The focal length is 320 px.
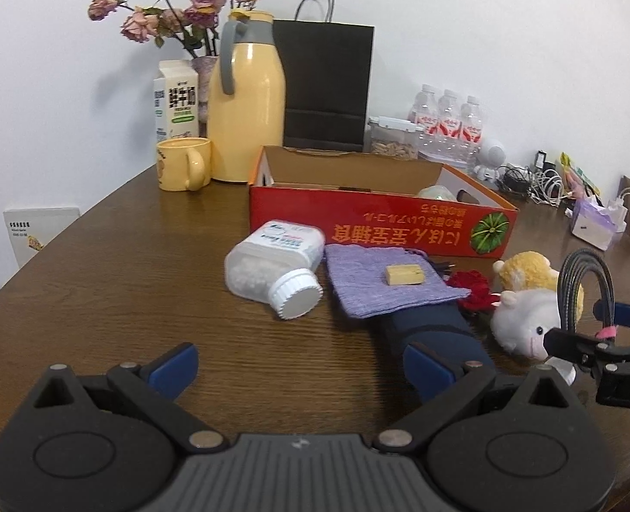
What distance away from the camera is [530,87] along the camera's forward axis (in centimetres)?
68.0

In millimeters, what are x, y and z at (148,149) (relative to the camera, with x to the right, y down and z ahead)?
(-444, -289, 753)

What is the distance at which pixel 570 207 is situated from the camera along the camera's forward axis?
716mm

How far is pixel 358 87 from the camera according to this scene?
1.971ft

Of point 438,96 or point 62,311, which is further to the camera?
point 438,96

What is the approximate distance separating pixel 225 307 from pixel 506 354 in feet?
0.789

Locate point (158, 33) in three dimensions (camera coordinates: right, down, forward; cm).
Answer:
(-30.1, -44.2, 46.8)

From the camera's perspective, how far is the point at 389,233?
13.71 inches

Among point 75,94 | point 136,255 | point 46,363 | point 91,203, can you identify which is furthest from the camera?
point 91,203

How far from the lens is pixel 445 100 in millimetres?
699

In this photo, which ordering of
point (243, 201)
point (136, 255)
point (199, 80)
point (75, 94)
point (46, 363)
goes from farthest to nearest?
point (75, 94) > point (199, 80) > point (243, 201) > point (136, 255) > point (46, 363)

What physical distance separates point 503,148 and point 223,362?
83.9 centimetres

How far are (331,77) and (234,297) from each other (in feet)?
1.737

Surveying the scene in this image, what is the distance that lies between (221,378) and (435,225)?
0.905ft

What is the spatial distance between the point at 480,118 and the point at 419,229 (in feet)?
1.876

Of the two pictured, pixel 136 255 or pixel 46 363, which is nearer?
pixel 46 363

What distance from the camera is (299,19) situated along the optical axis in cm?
61.5

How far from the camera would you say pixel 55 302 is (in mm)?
229

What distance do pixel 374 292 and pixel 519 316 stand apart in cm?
12.2

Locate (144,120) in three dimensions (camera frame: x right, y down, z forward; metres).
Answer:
(-0.443, -0.360, 0.713)

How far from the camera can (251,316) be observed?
0.826 feet

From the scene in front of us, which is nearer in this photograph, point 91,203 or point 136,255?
point 136,255

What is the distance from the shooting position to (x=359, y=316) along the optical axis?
0.219 metres
